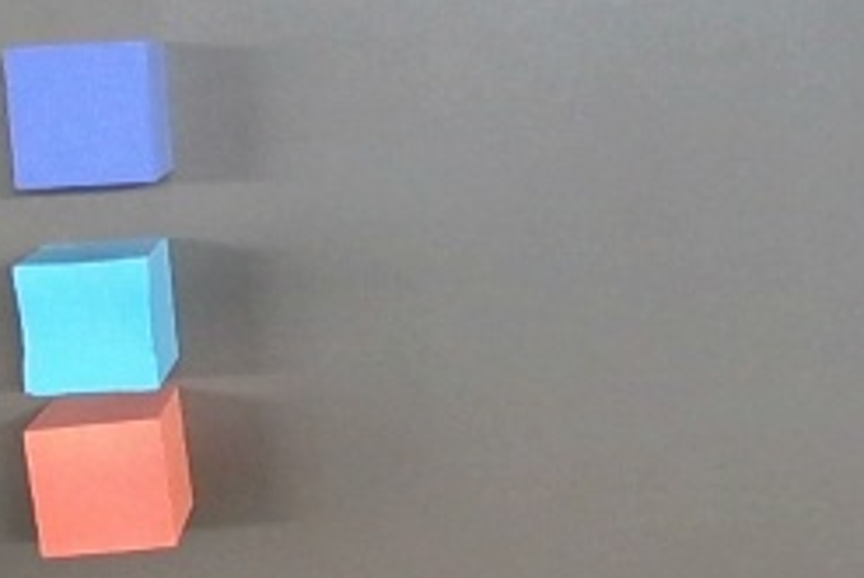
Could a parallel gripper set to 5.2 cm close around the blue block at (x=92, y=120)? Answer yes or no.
No
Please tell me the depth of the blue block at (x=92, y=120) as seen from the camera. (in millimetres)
Approx. 581 mm
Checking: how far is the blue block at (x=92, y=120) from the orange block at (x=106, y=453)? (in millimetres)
Approx. 147 mm
